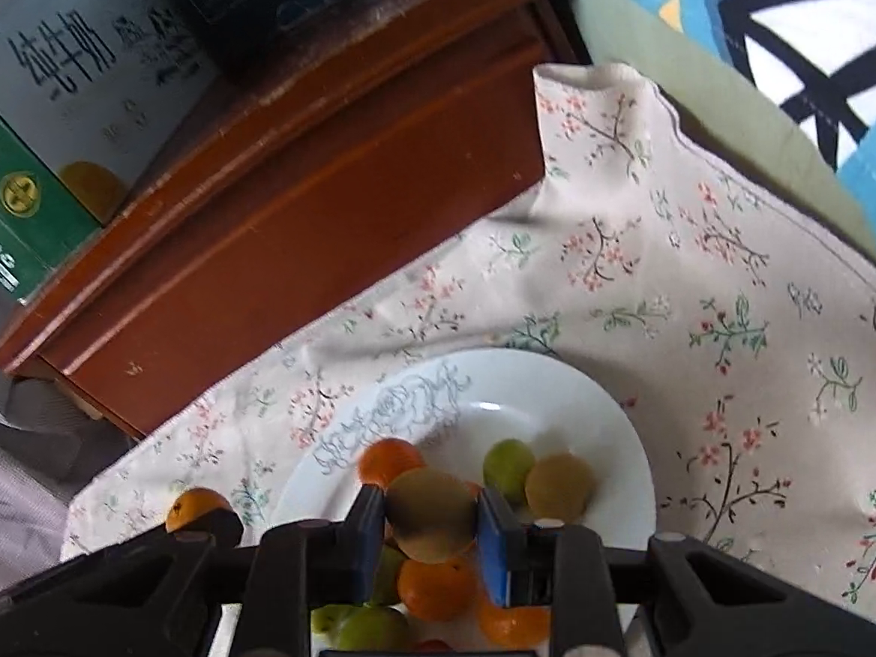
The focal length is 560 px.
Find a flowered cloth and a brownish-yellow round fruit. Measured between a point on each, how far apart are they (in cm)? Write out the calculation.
Flowered cloth: at (815, 430), depth ≈ 18.8 cm
Brownish-yellow round fruit: at (561, 484), depth ≈ 21.6 cm
Gap in the image plane ≈ 10.8 cm
Depth gap = 21.6 − 18.8 = 2.8 cm
Distance = √(gap in the image plane² + depth gap²) = √(10.8² + 2.8²) = 11.2 cm
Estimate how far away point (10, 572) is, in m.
0.552
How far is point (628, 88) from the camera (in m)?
0.240
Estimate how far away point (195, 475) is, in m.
0.387
